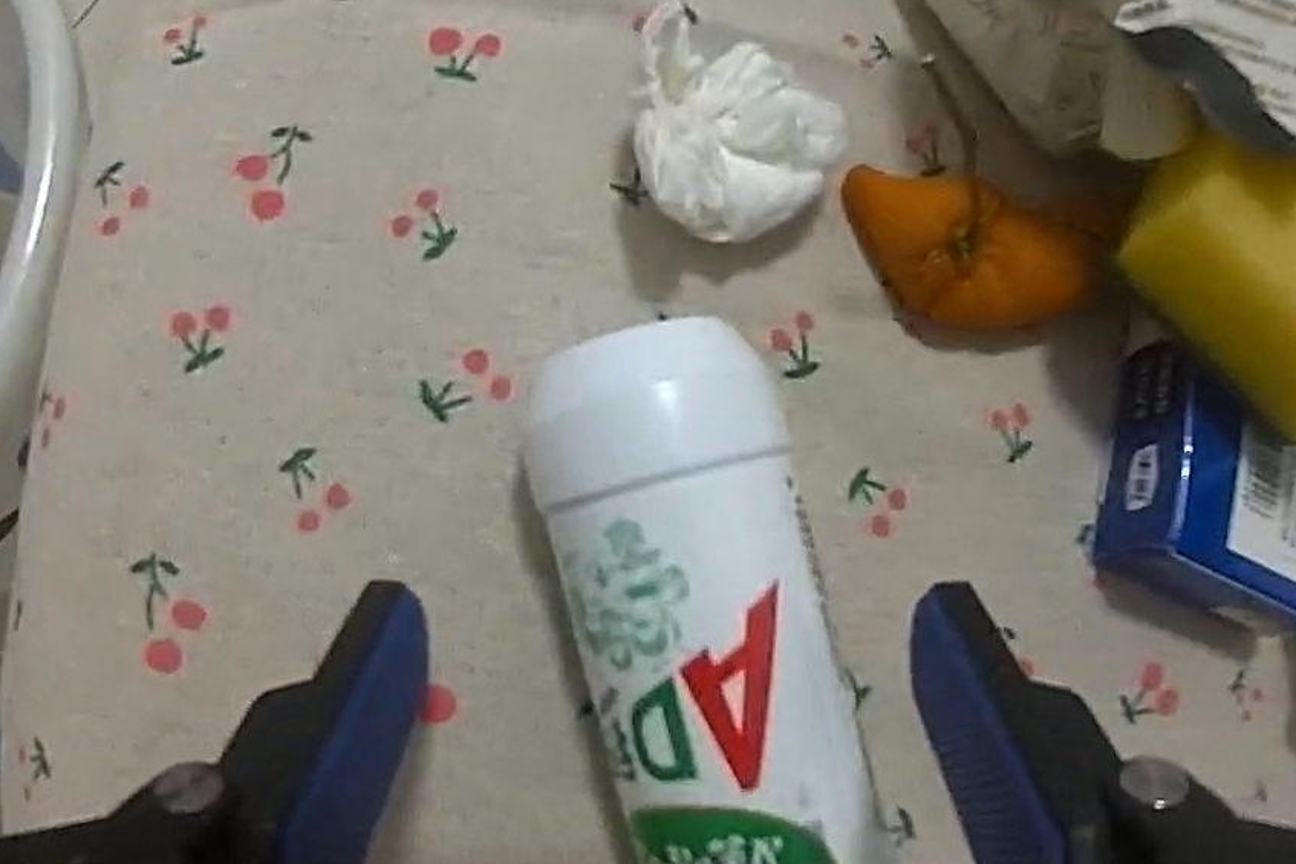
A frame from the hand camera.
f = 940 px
1. Suppose a half-photo thumbnail must exclude the blue box near [1218, 511]. Which half, right or left, should it show?
left
2. After turning this image a quarter turn counterclockwise, is the tissue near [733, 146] above or below the yellow sponge?
below
3. From the camera's view, the space between the yellow sponge and the tissue lies on which side of the tissue, left or right?
right
